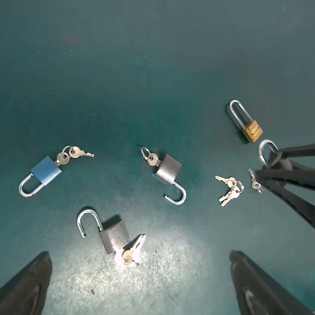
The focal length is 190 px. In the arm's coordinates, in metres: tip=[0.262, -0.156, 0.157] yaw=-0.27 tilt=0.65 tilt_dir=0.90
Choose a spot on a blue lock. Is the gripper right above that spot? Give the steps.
Blue lock: at (46, 171)
Going straight down, the gripper lands at: (104, 216)
Gap right in the picture ≈ -0.068 m
Gap up in the picture ≈ 0.052 m
Picture right, in the arm's axes = (cos(yaw), sin(yaw)) = (cos(-0.27), sin(-0.27)) = (0.964, -0.267)
Picture up, in the arm's axes = (-sin(yaw), cos(yaw)) = (0.267, 0.964)
Move = gap right × picture right + gap up × picture up = -0.068 × (0.964, -0.267) + 0.052 × (0.267, 0.964) = (-0.052, 0.068) m
Goal = tip + move = (0.262, -0.156) + (-0.052, 0.068) = (0.210, -0.088) m
Distance to move = √((-0.052)² + 0.068²) = 0.086 m
Lined up (within 0.02 m)? 0.086 ≥ 0.02, so no
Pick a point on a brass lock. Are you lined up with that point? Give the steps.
Brass lock: at (252, 131)
Going straight down, the gripper lands at: (104, 216)
Gap right in the picture ≈ 0.238 m
Gap up in the picture ≈ 0.117 m
Picture right, in the arm's axes = (cos(yaw), sin(yaw)) = (cos(-0.27), sin(-0.27)) = (0.964, -0.267)
Picture up, in the arm's axes = (-sin(yaw), cos(yaw)) = (0.267, 0.964)
Move = gap right × picture right + gap up × picture up = 0.238 × (0.964, -0.267) + 0.117 × (0.267, 0.964) = (0.261, 0.049) m
Goal = tip + move = (0.262, -0.156) + (0.261, 0.049) = (0.523, -0.107) m
Distance to move = √(0.261² + 0.049²) = 0.266 m
Lined up (within 0.02 m)? 0.266 ≥ 0.02, so no
